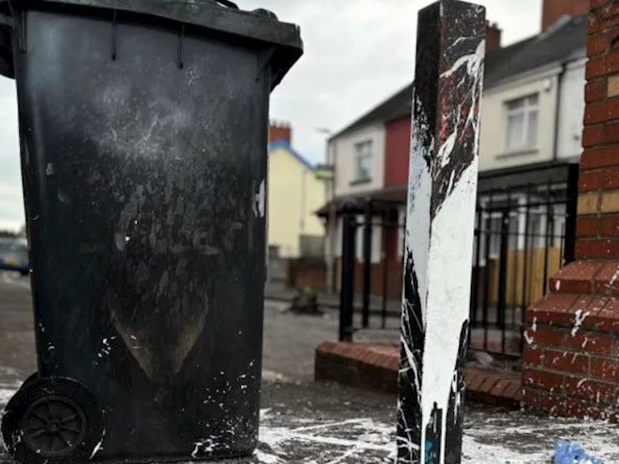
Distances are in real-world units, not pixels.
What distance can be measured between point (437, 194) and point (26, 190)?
129 cm

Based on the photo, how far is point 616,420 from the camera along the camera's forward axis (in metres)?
2.92

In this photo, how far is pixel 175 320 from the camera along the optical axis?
8.18 ft

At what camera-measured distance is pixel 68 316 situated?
2.42 meters

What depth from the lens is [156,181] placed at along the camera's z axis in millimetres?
2476

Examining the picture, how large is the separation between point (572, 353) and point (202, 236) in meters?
1.68

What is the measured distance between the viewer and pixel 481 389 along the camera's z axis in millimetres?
3782

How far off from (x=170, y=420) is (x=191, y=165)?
2.77 feet

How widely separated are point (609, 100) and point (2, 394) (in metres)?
3.40

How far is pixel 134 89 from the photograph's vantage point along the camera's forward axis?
247 cm

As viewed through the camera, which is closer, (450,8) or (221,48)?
(450,8)

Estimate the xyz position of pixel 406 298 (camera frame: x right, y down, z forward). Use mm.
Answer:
(291, 199, 2232)

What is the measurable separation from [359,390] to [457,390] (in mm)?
3034

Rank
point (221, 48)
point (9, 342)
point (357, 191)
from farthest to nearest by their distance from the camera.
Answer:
point (357, 191), point (9, 342), point (221, 48)

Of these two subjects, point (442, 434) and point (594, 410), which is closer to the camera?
point (442, 434)

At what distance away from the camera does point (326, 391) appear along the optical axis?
5169mm

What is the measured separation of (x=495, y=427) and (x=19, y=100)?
7.10 feet

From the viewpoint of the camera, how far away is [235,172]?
8.45ft

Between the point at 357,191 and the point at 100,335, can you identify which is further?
the point at 357,191

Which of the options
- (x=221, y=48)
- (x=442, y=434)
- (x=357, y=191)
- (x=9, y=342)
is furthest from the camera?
(x=357, y=191)

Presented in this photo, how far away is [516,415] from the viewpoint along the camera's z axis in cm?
333

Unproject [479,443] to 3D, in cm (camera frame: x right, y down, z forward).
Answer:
(64, 79, 274)

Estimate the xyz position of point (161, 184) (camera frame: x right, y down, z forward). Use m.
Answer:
(-0.48, -0.15, 2.48)
